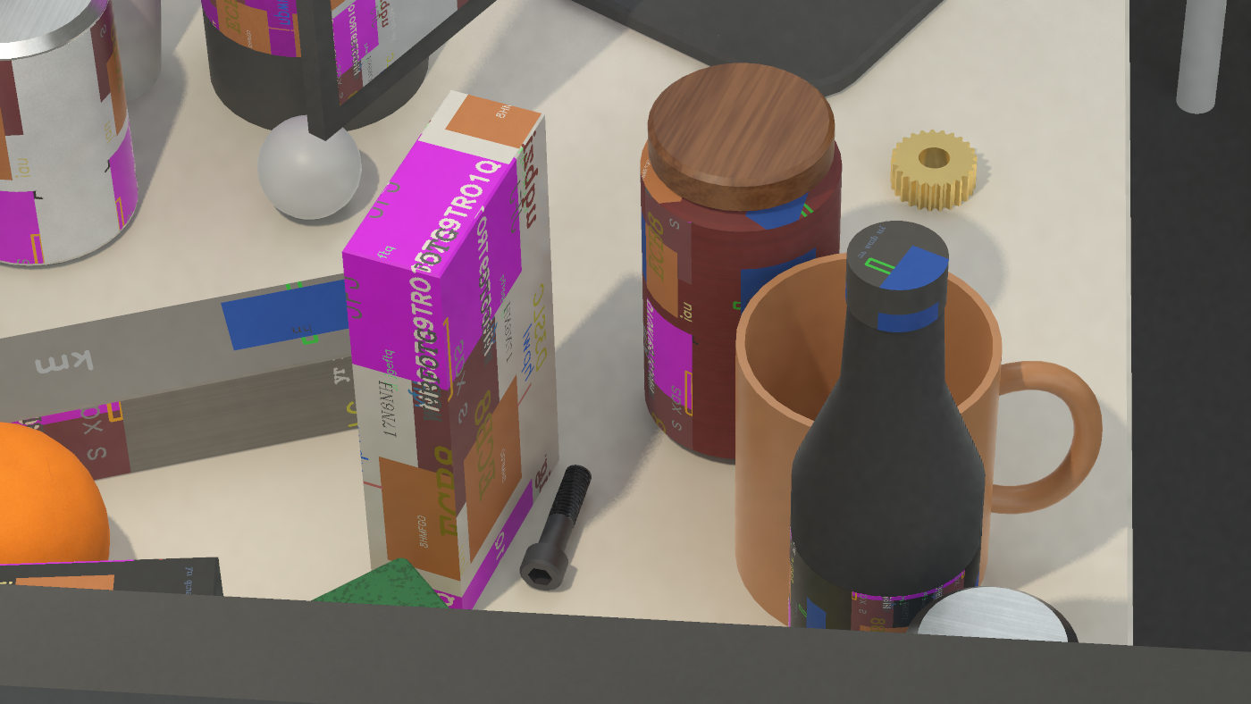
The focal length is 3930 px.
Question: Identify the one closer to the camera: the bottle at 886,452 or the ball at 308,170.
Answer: the bottle

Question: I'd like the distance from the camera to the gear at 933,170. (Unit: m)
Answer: 1.50m

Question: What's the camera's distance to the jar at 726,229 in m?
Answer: 1.33m

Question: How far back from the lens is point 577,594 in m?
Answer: 1.37m

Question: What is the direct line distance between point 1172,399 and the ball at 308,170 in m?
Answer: 1.26m

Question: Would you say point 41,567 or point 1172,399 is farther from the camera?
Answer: point 1172,399

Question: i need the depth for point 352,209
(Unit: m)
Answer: 1.51m

